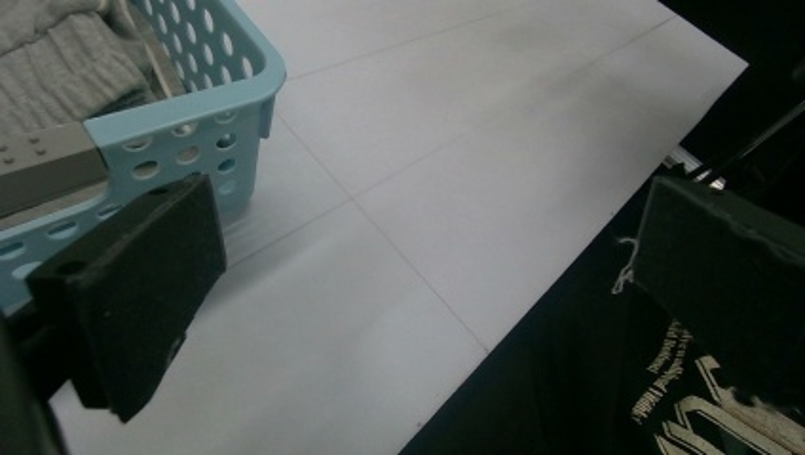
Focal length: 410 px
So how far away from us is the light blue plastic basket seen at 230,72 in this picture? 16.8 cm.
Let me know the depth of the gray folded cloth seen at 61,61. 17.1 cm.
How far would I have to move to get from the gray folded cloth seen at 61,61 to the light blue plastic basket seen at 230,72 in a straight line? 7.2 cm.
